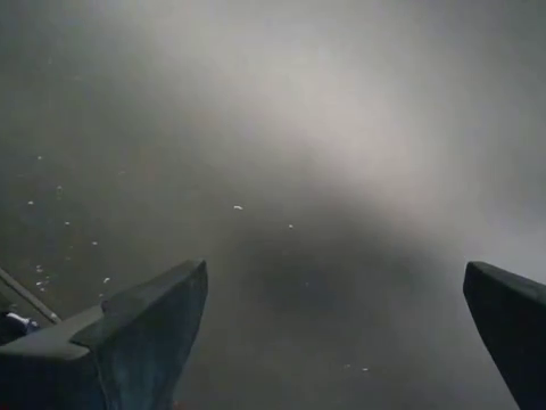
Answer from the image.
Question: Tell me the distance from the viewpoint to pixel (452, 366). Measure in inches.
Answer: 7.0

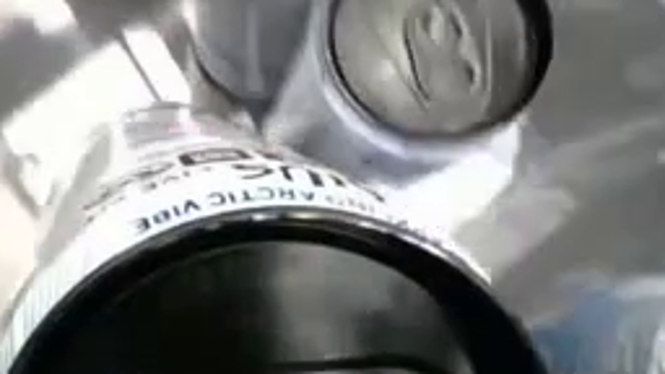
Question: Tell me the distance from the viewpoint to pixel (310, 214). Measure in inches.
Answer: 3.2

